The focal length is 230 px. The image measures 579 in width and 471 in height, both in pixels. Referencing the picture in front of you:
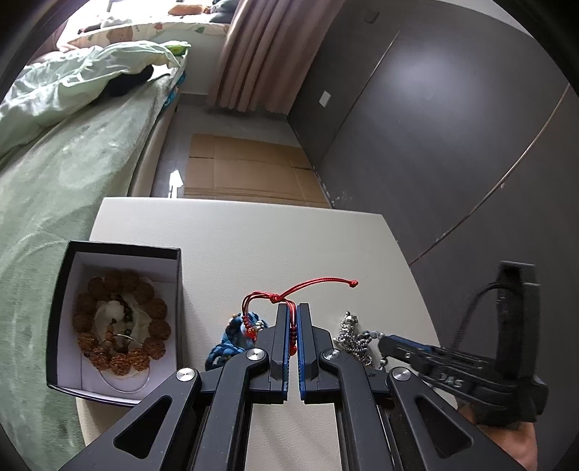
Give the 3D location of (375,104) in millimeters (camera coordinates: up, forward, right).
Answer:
(573, 804, 365)

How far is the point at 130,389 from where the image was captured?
113 mm

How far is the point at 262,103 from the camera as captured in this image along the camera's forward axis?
140.9 cm

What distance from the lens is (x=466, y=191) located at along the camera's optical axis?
0.493 meters

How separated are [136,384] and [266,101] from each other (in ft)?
5.464

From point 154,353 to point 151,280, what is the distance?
0.067 metres

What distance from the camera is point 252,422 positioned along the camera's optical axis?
138 millimetres

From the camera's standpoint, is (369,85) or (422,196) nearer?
(422,196)

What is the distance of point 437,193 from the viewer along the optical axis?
586 millimetres

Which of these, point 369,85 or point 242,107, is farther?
point 242,107

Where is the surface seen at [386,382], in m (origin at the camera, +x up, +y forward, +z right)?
(-0.054, 0.065, 0.036)

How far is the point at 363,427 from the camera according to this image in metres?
0.042

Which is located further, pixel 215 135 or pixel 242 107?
pixel 242 107

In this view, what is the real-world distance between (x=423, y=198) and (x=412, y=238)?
0.139m

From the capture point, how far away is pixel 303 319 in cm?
10.6

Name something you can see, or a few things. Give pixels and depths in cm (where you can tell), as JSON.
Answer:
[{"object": "white table", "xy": [235, 235], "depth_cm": 25.3}, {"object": "dark wardrobe wall", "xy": [454, 125], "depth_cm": 50.0}, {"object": "blue braided bracelet", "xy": [231, 337]}, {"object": "red cord bracelet", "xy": [282, 297]}, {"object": "brown seed-bead bracelet", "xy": [121, 326]}]

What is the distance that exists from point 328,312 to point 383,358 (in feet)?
0.294

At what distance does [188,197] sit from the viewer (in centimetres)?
83.7
